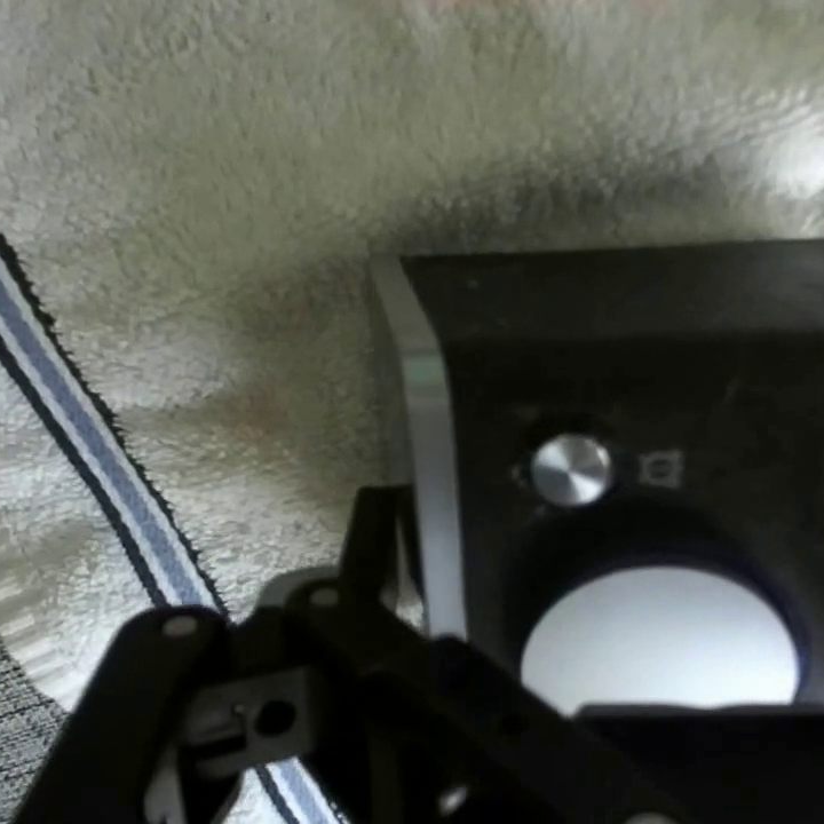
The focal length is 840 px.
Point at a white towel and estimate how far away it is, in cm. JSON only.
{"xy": [211, 147], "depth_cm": 16.1}
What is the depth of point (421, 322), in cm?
12.2
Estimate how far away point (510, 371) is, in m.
0.11
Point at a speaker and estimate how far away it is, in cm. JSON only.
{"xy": [663, 407], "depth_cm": 11.3}
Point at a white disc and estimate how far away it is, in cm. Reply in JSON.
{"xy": [663, 636], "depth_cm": 12.1}
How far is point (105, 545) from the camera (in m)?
0.20
